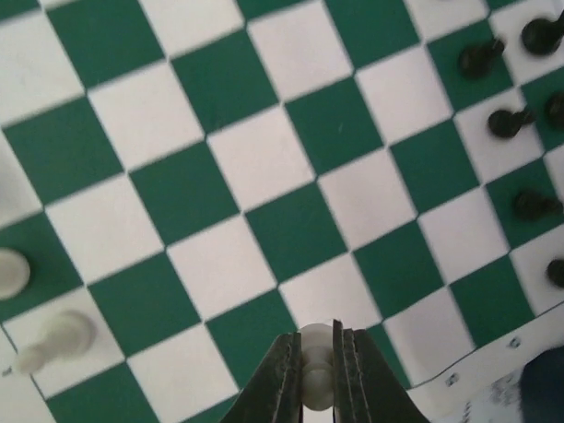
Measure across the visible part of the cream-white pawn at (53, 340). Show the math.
Real size ≈ 3.2 cm
Edge pixels: (20, 352), (94, 326)
Apparent size = √((94 - 20)² + (352 - 326)²) = 78 px
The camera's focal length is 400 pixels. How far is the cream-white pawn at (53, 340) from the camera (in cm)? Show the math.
Distance = focal length × real size / apparent size = 400 × 3.2 / 78 = 16.4 cm
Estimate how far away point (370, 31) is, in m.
0.183
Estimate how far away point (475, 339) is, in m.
0.198
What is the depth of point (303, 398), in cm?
8.9
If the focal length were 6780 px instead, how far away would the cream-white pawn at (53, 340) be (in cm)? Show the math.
Distance = focal length × real size / apparent size = 6780 × 3.2 / 78 = 278.2 cm
